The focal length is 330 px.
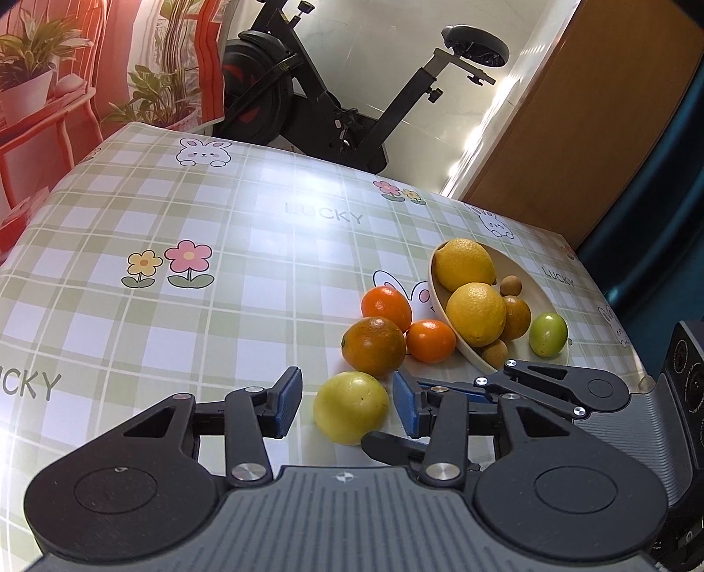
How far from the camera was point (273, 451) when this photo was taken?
7.06 inches

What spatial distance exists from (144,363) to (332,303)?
0.505 ft

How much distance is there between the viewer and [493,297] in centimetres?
25.8

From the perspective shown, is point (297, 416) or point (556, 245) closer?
point (297, 416)

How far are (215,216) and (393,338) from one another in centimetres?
20.1

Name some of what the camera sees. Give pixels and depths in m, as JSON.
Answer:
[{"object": "bowl", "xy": [467, 352], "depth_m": 0.258}, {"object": "table", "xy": [220, 264], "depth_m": 0.256}, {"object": "small brown fruits", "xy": [495, 353], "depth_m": 0.265}, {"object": "lemons", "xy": [476, 313], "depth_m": 0.251}]

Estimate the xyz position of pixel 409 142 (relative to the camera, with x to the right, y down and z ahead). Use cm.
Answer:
(24.8, -61.5, 118.5)

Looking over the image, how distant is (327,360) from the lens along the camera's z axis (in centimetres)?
23.4

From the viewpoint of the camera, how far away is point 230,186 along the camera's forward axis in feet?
1.07

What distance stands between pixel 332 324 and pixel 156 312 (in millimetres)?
135

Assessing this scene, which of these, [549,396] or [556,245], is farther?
[556,245]

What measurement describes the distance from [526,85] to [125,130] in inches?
29.71

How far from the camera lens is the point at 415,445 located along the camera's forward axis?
0.14 meters

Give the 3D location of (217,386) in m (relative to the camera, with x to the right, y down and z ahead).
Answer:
(-0.082, 0.056, 0.193)

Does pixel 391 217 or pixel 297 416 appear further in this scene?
pixel 391 217

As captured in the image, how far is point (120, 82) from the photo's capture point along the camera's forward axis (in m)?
0.55

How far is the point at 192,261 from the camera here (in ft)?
0.81

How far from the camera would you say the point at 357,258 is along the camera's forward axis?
319mm
